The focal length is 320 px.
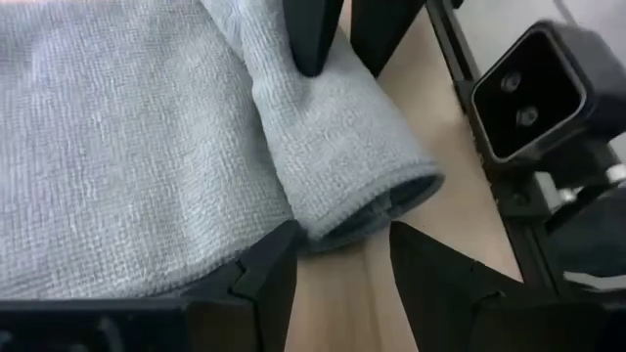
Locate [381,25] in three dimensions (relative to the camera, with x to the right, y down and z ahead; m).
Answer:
(0.030, -0.070, 0.143)

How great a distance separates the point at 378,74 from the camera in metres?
0.149

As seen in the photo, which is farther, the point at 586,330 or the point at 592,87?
the point at 592,87

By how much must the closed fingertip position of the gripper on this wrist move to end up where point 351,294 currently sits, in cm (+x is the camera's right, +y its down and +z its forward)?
(0.3, 2.2, 0.2)

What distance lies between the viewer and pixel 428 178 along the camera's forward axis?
0.107 metres

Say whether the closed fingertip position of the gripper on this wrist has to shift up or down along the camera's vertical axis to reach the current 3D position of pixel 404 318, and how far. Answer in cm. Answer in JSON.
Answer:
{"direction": "down", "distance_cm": 3.0}

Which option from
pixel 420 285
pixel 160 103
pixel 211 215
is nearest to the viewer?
pixel 420 285

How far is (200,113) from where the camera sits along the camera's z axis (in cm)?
12.6

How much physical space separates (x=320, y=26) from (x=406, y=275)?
0.287 ft

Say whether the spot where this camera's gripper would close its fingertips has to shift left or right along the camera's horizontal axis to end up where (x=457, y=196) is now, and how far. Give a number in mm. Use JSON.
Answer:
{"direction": "right", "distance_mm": 52}

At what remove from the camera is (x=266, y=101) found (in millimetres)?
115

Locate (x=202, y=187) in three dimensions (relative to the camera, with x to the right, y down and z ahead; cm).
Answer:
(-3.9, 0.3, 10.8)

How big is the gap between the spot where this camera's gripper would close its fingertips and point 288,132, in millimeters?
40

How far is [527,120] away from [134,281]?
0.150m

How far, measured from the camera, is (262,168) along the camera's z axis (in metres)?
0.117

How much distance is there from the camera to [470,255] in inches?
4.96

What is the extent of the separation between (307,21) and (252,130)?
45 mm

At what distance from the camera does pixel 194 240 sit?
10.0 cm

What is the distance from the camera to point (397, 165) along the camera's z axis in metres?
0.096

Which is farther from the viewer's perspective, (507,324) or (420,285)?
(420,285)

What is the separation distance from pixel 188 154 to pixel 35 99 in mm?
64

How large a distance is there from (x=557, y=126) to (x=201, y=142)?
130 millimetres

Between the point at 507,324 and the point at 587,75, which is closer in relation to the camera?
the point at 507,324

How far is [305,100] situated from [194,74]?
0.185ft

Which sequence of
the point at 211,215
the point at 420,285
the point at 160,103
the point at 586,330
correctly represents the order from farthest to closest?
the point at 160,103 > the point at 211,215 > the point at 420,285 > the point at 586,330

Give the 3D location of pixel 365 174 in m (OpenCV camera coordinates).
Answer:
(0.015, -0.001, 0.096)

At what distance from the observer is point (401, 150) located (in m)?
0.100
